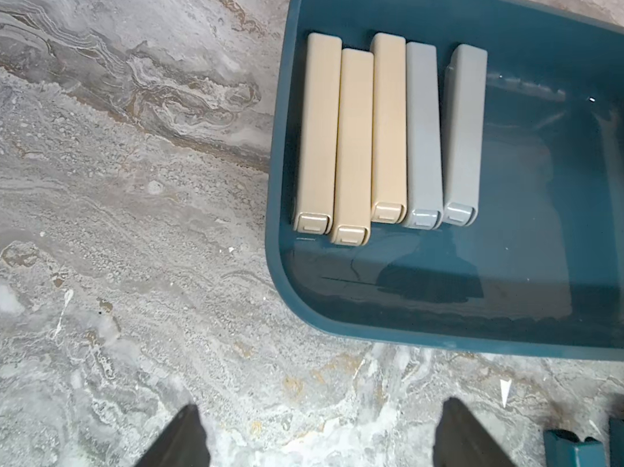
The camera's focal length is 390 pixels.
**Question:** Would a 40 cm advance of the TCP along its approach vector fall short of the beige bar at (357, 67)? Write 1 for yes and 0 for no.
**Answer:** 0

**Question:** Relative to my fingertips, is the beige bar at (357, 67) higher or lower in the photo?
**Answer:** In the photo, the beige bar at (357, 67) appears higher than the fingertips.

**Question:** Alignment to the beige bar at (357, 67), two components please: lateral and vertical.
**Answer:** Slide 2.5 cm right and 3.5 cm up.

